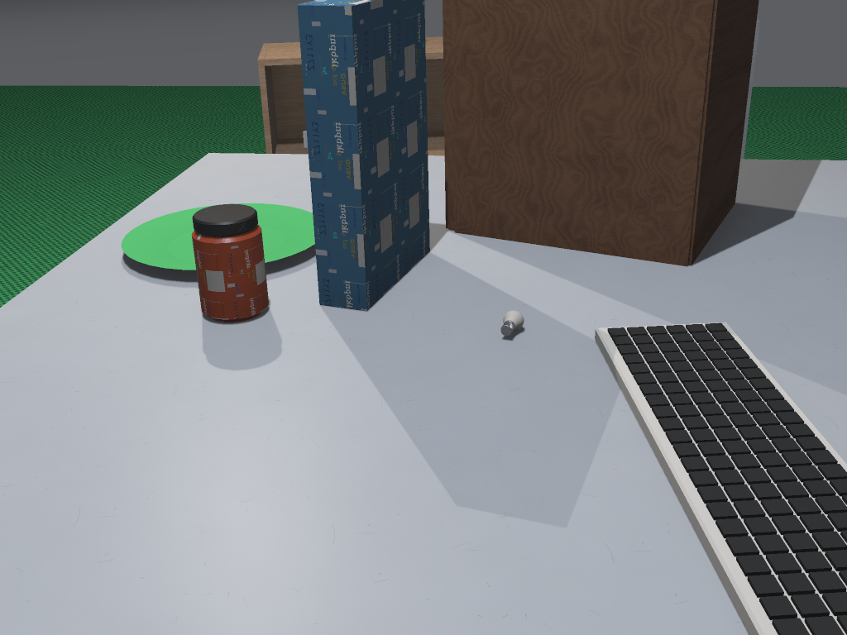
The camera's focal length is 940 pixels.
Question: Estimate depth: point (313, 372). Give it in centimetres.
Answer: Approx. 87.1 centimeters.

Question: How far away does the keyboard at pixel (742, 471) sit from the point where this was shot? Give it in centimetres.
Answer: Approx. 67.8 centimeters.

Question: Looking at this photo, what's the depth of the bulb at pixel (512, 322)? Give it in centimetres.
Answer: Approx. 92.5 centimeters.

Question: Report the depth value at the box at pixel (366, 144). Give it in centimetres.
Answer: Approx. 93.8 centimeters.

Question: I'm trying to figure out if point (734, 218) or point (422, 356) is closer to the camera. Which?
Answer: Point (422, 356).

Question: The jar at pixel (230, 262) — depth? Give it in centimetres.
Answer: Approx. 94.5 centimeters.

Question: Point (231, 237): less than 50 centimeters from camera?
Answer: No.

